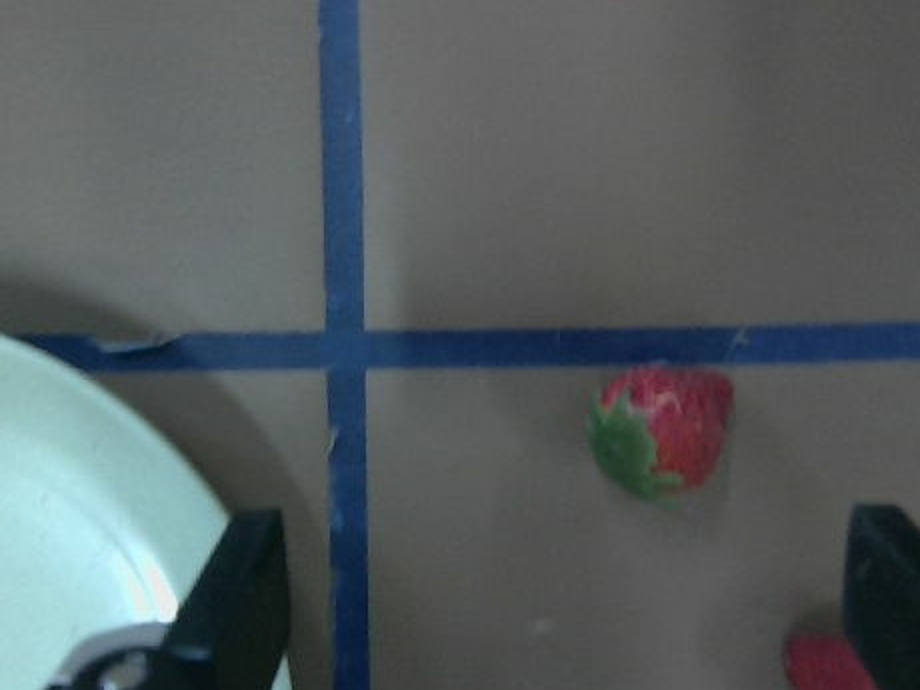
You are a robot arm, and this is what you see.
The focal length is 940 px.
Sliding the plate located at (25, 519) straight sideways out of the frame, which way is the shorter trip, left or right? left
To centre the strawberry located at (661, 419) in view, should the wrist camera pan right or left? right
